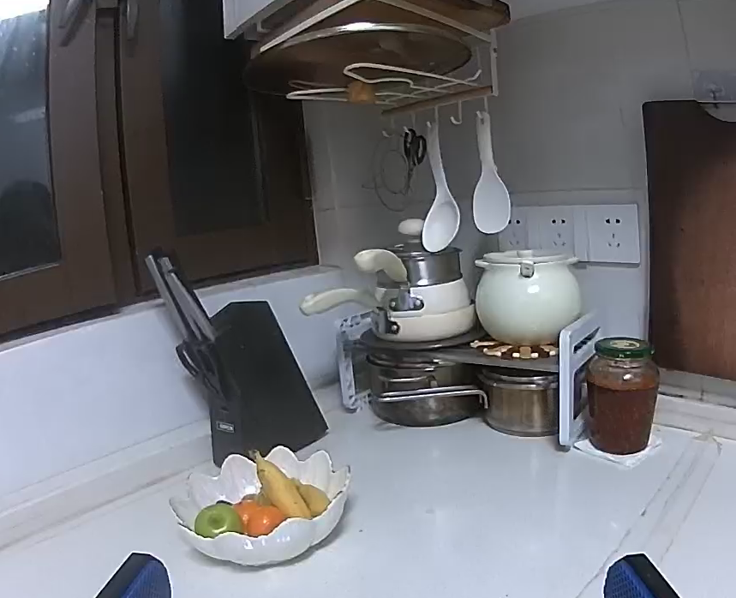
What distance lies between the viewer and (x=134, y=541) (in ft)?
1.758

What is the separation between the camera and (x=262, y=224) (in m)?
0.912

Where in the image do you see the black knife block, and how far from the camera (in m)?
(266, 384), 0.711 m

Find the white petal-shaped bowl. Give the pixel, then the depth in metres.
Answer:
(261,525), 0.483 metres

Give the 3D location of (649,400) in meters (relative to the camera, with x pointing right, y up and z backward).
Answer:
(0.365, -0.118, -0.604)

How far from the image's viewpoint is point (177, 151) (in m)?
0.798

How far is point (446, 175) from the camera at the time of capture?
0.850 m

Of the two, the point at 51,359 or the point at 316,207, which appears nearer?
the point at 51,359

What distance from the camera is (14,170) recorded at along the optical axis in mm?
597

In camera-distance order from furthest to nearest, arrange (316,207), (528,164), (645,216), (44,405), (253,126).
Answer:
(316,207), (253,126), (528,164), (645,216), (44,405)

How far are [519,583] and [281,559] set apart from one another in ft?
0.754

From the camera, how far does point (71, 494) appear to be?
1.971 feet

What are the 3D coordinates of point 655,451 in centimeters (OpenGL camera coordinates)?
(39.4, -19.2, -61.9)

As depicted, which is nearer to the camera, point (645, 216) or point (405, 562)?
point (405, 562)

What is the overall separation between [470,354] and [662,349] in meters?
0.285

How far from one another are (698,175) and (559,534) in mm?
505

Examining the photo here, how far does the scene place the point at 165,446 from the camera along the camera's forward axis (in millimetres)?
707

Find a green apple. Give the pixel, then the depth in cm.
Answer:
[216, 518], 46.9 cm

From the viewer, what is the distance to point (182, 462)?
0.722 metres

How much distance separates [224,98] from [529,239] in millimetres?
568
